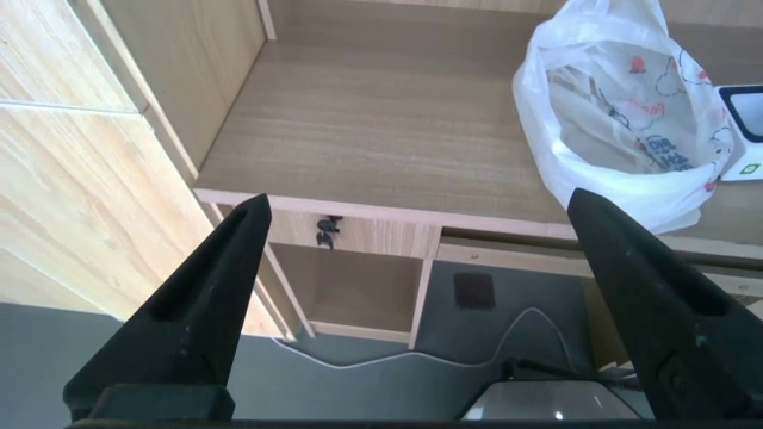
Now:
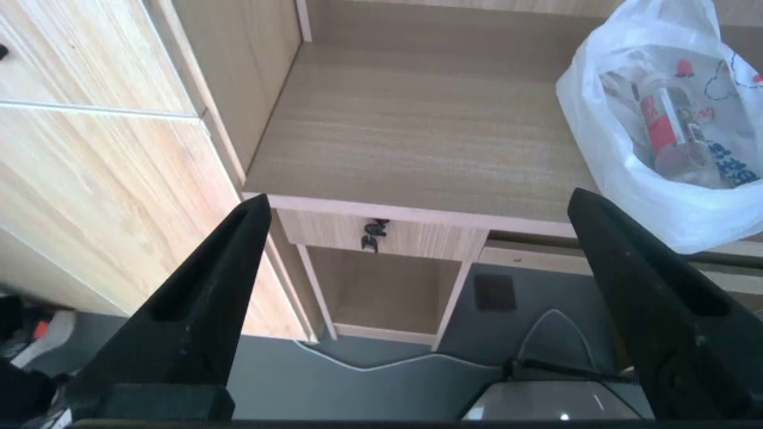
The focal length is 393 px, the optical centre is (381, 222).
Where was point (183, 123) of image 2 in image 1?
[125, 119]
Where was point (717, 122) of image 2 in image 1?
[666, 118]
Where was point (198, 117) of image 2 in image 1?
[139, 113]
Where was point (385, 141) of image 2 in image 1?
[340, 137]
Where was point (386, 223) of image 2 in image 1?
[339, 220]
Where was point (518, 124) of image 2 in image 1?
[473, 121]
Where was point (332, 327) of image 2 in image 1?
[307, 324]
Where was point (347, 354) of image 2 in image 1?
[325, 352]
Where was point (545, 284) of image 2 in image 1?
[524, 282]
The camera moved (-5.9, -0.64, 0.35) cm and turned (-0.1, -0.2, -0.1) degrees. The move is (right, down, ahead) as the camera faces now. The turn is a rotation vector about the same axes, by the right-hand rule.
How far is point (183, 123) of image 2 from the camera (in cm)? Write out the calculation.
Match in image 1: (125, 119)
Lens distortion: small
With the camera's turn undone = (125, 119) rotated by (0.1, 0.2, 0.1) degrees = (127, 118)
Disparity in x = 127 - 183 = -56 px
Pixels from centre = 127 - 381 = -254 px
Depth = (focal length · move right - pixels from centre · move ahead) / disparity = (393 · (-5.9) - (-254) · 0.35) / (-56) = (-2318.7 - (-88.9)) / (-56) = -2229.8 / (-56) = 39.8 cm
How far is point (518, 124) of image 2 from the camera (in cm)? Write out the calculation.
Match in image 1: (473, 121)
Lens distortion: small
With the camera's turn undone = (473, 121) rotated by (0.1, 0.2, 0.1) degrees = (475, 120)
Disparity in x = 475 - 518 = -43 px
Pixels from centre = 475 - 381 = 94 px
Depth = (focal length · move right - pixels from centre · move ahead) / disparity = (393 · (-5.9) - 94 · 0.35) / (-43) = (-2318.7 - 32.9) / (-43) = -2351.6 / (-43) = 54.7 cm
